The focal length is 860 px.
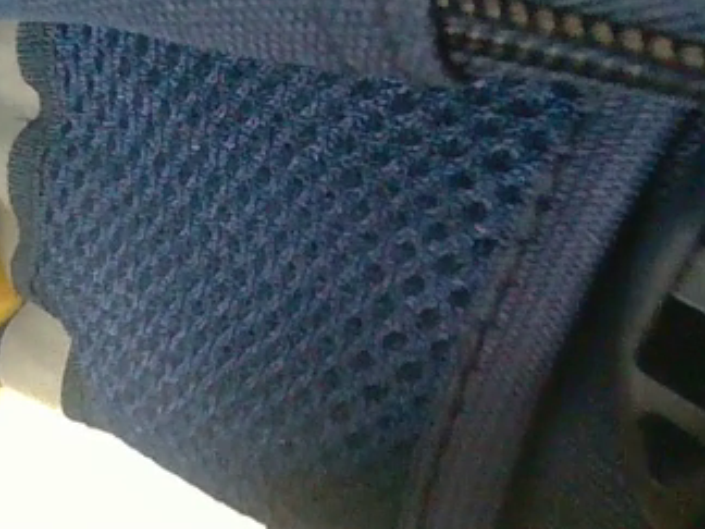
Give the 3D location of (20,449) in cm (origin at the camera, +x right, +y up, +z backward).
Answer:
(-5.4, -3.0, -14.1)

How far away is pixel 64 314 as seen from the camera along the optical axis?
10.3cm

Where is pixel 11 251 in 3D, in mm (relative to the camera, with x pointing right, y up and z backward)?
(-44, 2, -114)

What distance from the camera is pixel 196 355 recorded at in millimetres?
92

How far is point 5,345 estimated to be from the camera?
0.121 metres

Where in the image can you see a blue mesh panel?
[255, 260]

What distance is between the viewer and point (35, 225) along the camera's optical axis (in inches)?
4.18

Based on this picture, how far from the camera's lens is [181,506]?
0.407ft

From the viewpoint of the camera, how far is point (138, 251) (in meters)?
0.095

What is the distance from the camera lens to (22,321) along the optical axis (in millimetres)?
118

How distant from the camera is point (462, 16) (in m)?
0.064
